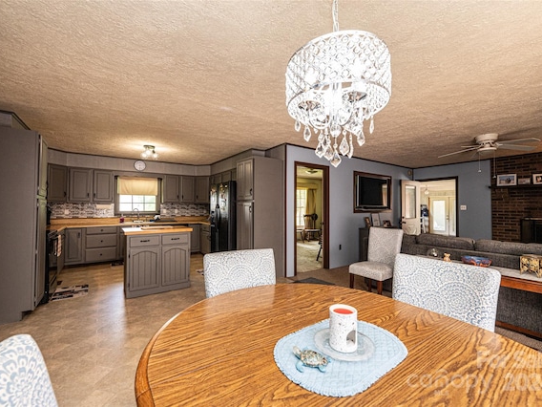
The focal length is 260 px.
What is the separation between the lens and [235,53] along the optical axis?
1.80m

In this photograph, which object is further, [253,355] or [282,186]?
[282,186]

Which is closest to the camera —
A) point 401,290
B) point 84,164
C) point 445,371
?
point 445,371

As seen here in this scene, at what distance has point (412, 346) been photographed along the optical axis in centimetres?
88

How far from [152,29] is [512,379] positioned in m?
2.26

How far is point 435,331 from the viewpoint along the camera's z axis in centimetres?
99

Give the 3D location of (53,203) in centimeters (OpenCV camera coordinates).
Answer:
(-445, -1, 523)

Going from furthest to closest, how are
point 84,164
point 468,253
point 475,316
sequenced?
point 84,164 → point 468,253 → point 475,316

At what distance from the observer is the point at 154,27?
155 cm

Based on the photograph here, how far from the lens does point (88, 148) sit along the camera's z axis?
15.9 ft

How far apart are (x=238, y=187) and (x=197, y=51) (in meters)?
3.02

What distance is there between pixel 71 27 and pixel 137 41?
0.36m

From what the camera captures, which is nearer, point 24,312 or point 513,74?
point 513,74

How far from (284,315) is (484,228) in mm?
6446

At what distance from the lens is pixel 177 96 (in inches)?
98.8

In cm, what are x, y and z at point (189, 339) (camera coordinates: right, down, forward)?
(-29, 49, 92)

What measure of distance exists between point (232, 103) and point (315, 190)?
7.23 metres

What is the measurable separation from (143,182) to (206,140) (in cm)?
277

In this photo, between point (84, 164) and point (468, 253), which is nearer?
point (468, 253)

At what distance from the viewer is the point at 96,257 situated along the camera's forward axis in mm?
5150

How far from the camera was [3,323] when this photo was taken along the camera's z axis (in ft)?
8.58

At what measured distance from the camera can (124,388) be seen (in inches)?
67.4

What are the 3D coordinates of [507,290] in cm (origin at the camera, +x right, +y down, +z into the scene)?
(229, 85, 249)
